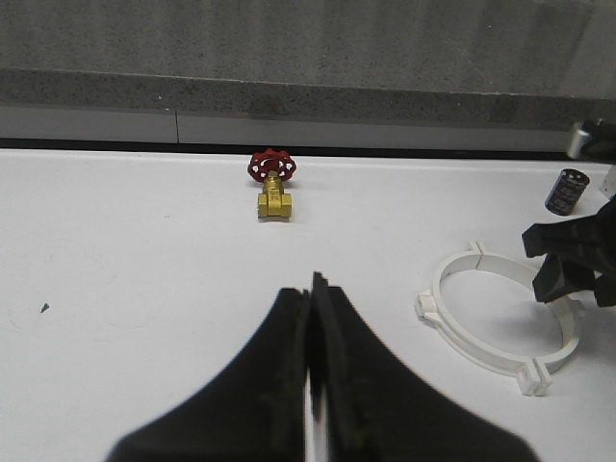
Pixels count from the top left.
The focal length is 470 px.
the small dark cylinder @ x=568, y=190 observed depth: 525 millimeters
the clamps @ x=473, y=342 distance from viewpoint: 374 millimeters
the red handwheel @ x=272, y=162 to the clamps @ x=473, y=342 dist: 264 millimeters
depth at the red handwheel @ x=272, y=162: 506 millimeters
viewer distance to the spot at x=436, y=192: 555 millimeters
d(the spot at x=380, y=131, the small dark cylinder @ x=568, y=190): 220 millimeters
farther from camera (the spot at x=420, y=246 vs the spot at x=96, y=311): the spot at x=420, y=246
